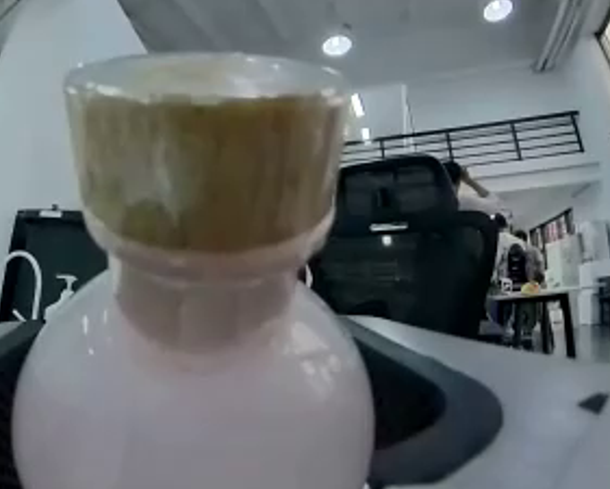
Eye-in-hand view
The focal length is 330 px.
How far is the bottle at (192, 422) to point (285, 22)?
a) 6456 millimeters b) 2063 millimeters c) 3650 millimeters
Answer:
a)
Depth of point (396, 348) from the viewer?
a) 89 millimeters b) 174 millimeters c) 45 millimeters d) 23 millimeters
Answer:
a)
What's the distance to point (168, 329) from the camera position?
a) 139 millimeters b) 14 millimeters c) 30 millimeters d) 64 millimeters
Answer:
d)
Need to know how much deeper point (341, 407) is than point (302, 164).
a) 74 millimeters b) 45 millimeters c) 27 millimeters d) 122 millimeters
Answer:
c)
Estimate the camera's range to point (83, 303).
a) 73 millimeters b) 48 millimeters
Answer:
a)
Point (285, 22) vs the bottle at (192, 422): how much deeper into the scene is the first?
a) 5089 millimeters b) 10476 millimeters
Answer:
a)
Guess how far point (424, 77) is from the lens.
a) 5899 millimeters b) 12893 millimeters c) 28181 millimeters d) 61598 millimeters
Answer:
a)
